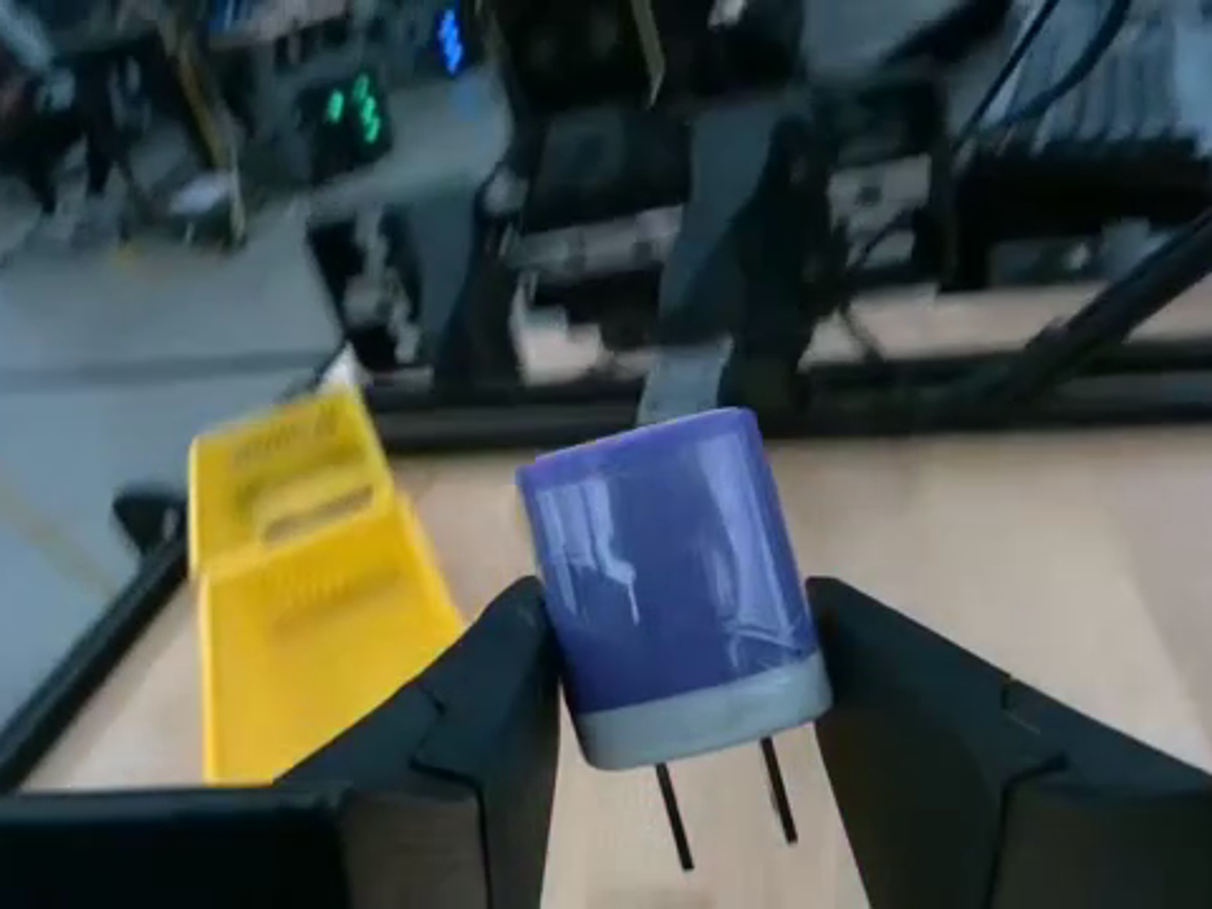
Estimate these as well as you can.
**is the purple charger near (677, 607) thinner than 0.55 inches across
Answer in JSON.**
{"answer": false}

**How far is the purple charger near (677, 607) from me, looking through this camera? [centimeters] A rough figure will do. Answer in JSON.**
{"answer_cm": 9}

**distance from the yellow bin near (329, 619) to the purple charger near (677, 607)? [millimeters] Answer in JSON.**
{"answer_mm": 405}

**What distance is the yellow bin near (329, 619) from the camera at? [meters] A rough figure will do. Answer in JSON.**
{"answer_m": 0.45}

